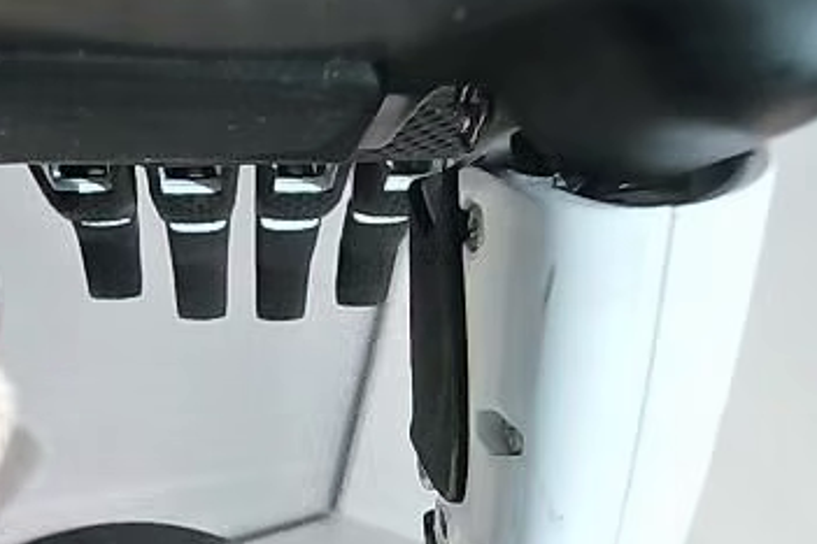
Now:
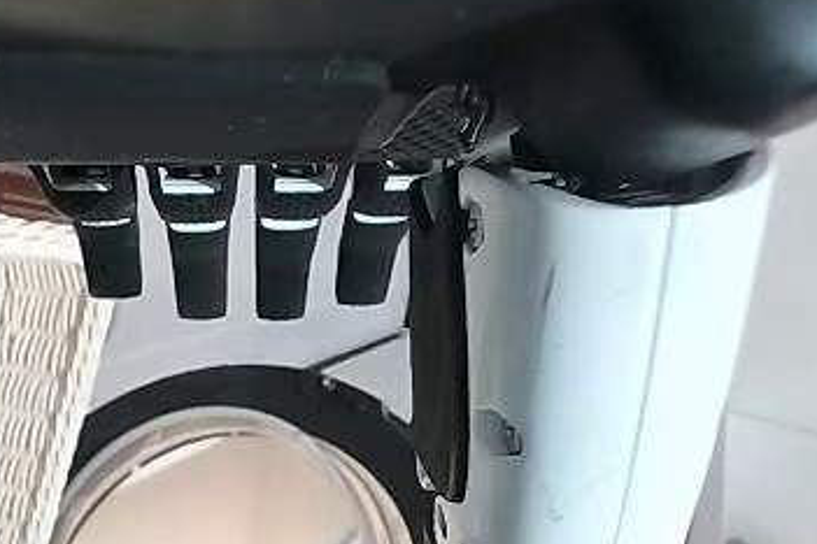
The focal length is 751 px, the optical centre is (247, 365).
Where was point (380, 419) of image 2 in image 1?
out of view
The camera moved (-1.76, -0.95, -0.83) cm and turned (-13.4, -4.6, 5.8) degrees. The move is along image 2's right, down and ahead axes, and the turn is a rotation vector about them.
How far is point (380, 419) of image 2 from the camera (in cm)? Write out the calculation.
In image 1: out of view, so can't triangulate
Depth ≈ 50.4 cm
